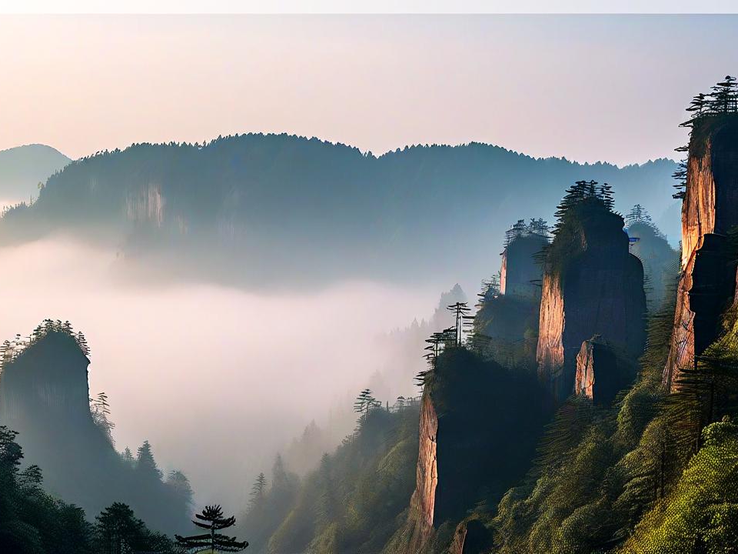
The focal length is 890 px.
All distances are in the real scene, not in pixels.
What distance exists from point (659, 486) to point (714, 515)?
67.3 feet

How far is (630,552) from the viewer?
6591 cm

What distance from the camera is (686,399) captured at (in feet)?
237

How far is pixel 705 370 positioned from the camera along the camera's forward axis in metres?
71.7

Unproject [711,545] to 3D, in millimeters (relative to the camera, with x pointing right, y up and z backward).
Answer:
(19614, -15369, -51631)

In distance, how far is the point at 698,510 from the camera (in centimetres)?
5503

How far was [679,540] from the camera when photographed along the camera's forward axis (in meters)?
54.6

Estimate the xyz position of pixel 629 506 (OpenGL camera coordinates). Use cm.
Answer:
(2268, -1998, -7806)

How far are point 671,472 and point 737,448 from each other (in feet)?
42.1

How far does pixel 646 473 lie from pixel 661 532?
19.5 metres

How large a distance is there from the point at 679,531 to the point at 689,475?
5.78 m

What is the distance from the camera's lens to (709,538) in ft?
171

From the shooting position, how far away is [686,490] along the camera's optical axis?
59.8 metres

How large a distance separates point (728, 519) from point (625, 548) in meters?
20.2

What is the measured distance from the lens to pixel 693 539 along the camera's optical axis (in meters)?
53.7

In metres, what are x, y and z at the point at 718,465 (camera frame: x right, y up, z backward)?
(21.92, -11.81, -56.57)

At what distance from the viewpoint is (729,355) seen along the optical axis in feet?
252

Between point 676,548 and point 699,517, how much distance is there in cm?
237
